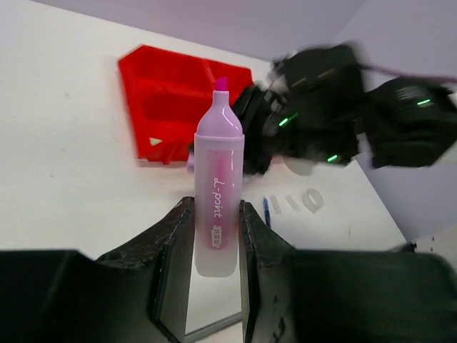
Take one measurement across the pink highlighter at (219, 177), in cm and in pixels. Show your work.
Physical span ~ 2.3 cm
Edges: (194, 176), (241, 178)
Span in the image = sqrt((241 - 194)**2 + (178 - 176)**2) = 47 px
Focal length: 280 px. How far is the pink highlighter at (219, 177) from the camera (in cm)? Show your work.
Depth = focal length * physical span / span in the image = 280 * 2.3 / 47 = 13.7 cm
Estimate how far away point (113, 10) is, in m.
0.650
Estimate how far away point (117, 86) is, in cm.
56.6
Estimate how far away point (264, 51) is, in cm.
93.4
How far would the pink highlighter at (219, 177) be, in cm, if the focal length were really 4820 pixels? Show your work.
Depth = focal length * physical span / span in the image = 4820 * 2.3 / 47 = 235.9 cm
